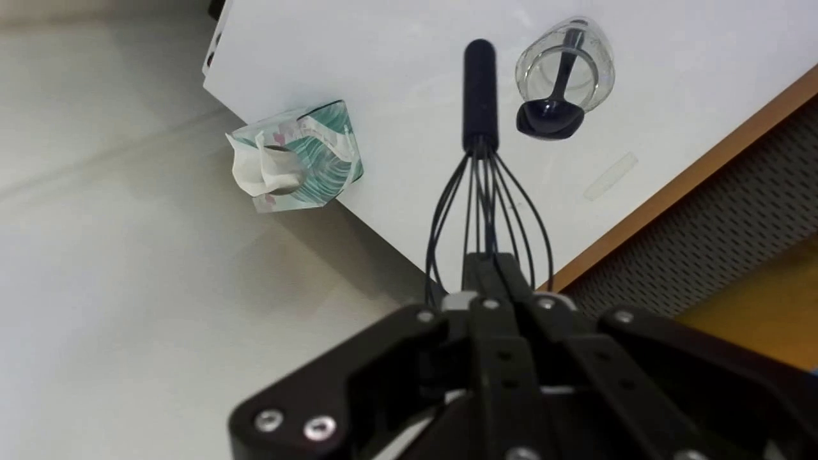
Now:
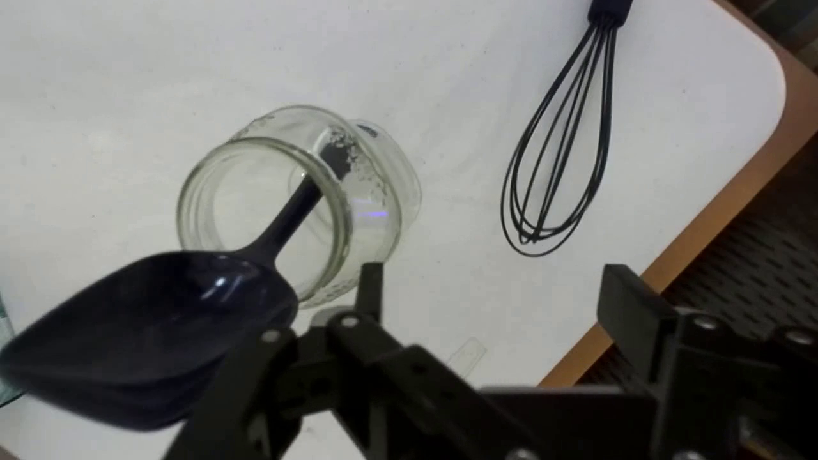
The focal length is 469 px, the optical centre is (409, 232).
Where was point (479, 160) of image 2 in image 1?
[652, 55]
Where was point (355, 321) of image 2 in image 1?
on the gripper
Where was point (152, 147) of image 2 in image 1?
[445, 48]
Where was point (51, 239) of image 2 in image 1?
[382, 102]
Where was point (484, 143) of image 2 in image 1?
[657, 44]
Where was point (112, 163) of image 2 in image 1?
[420, 58]
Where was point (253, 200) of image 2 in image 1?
[503, 81]
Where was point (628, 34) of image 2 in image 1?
out of view
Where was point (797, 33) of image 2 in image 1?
out of view
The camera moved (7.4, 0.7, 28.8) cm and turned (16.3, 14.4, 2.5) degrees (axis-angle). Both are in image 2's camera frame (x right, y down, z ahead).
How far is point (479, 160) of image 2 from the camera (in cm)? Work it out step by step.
In image 1: (652, 55)
Lens distortion: small
Corrected for the turn = (652, 55) rotated by (-16.3, -14.4, -2.5) degrees = (503, 199)
Parallax in y = 199 - 160 = 39 px
Pixels from centre = 199 - 232 = -33 px
Depth = (focal length * move down - pixels from centre * move ahead) / parallax = (469 * 0.7 - (-33) * 28.8) / 39 = (328.3 - (-950.4)) / 39 = 1278.7 / 39 = 32.8 cm
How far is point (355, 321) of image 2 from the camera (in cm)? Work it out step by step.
In image 1: it moves with the camera, so can't triangulate
Depth: about 11.9 cm
